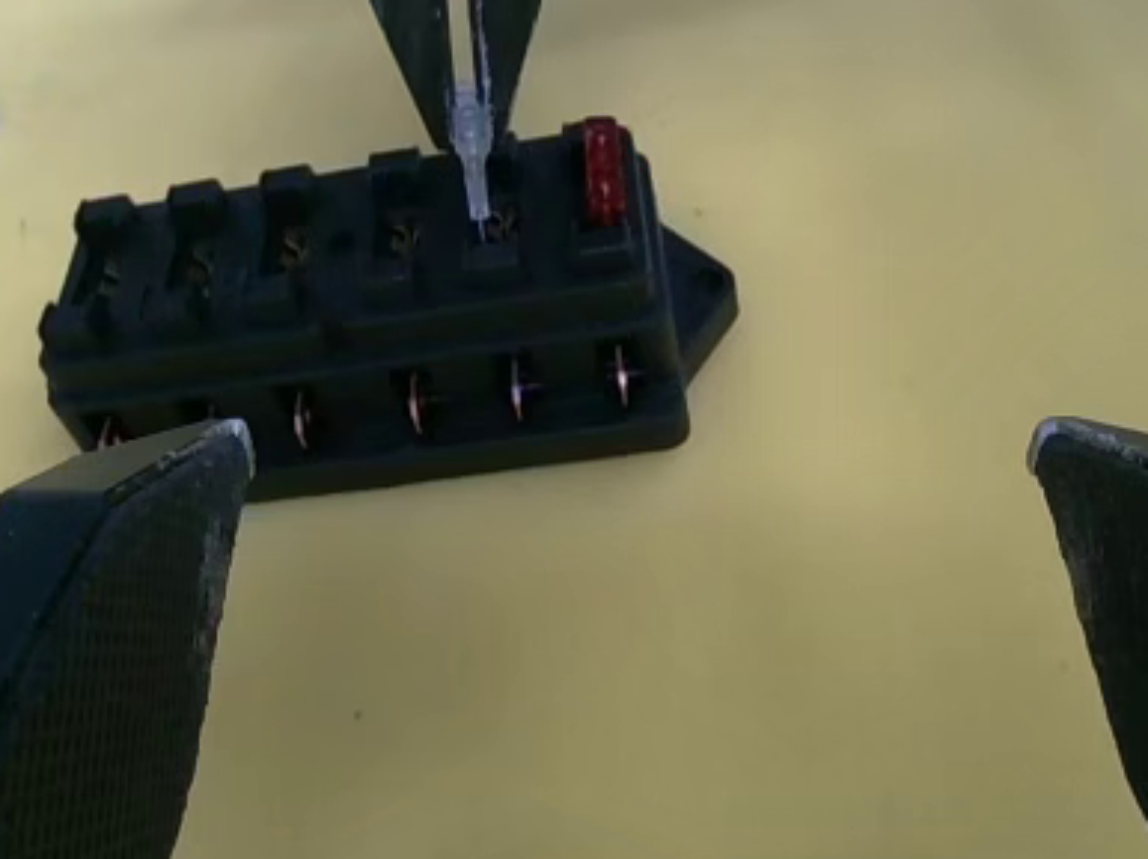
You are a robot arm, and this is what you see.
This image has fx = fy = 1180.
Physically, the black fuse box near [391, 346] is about 10.0cm in length.
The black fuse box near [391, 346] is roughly 4.5cm across.
